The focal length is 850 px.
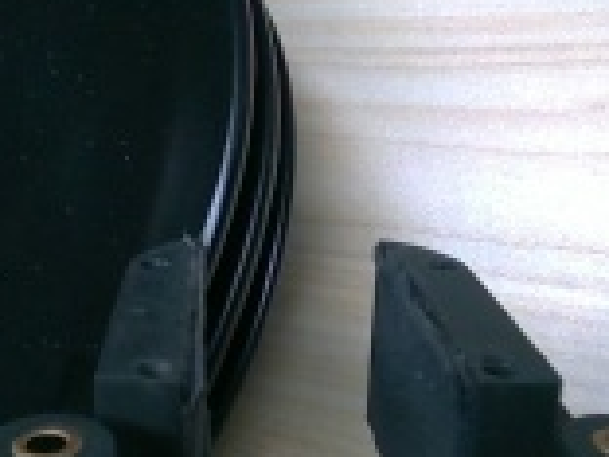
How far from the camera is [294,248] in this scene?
0.168 meters

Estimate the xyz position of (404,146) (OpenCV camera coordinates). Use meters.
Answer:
(0.019, -0.016, 0.171)

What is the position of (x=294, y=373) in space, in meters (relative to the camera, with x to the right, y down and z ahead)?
(-0.002, 0.026, 0.154)

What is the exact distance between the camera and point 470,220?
0.514 ft

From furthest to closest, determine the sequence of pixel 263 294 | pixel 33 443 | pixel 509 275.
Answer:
pixel 509 275
pixel 263 294
pixel 33 443

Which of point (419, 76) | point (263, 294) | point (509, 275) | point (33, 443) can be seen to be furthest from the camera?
point (419, 76)

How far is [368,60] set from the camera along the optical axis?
0.610 feet

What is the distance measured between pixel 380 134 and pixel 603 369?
0.065m

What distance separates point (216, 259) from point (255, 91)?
1.22 inches

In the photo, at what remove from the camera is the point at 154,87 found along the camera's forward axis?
17.2 centimetres

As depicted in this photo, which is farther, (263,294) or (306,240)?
(306,240)

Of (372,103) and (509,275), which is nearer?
(509,275)

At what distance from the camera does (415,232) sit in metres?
0.160

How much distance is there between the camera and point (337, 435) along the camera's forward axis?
0.145 metres

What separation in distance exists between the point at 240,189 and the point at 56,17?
0.338 ft

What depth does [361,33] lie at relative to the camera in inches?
7.52

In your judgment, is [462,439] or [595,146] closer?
[462,439]

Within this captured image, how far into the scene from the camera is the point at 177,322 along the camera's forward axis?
78 millimetres

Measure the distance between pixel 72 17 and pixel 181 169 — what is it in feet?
0.193

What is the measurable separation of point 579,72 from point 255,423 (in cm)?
8.8

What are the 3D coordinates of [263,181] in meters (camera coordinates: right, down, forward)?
(-0.006, -0.007, 0.121)

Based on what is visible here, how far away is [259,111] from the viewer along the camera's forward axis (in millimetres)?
126

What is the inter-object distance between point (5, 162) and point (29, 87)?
0.019m
